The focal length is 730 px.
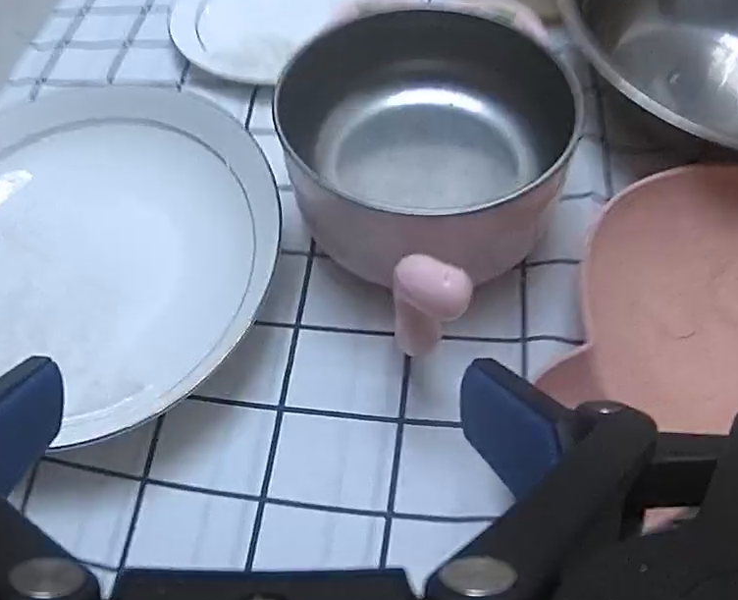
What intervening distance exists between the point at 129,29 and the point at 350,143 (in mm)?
207

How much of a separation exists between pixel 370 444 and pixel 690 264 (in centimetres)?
16.0

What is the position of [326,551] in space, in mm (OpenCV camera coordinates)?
(-13, 91, 253)

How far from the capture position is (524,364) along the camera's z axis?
0.951 ft

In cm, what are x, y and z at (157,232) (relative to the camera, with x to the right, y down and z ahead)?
(-9.9, -3.1, 33.1)

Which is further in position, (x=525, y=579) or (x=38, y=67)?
(x=38, y=67)

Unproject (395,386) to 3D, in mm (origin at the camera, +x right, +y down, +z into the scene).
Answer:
(11, 34, 288)

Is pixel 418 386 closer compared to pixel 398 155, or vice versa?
pixel 418 386

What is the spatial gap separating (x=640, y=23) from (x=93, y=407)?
356 millimetres

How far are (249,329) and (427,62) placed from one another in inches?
5.78

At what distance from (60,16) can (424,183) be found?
0.990 ft

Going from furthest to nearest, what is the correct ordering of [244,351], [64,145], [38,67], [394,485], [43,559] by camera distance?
[38,67]
[64,145]
[244,351]
[394,485]
[43,559]

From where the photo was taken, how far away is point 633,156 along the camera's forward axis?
1.143ft

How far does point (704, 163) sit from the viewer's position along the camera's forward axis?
321mm

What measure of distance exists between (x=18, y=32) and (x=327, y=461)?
369 mm

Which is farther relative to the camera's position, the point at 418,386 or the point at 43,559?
the point at 418,386

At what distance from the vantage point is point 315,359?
29.6 cm

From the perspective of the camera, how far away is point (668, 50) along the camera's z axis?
38.5cm

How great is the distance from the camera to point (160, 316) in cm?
30.8

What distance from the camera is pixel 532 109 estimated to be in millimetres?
304

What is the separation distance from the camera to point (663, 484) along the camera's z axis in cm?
9.3

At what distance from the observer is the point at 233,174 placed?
334 millimetres

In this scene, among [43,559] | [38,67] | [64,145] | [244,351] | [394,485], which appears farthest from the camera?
[38,67]
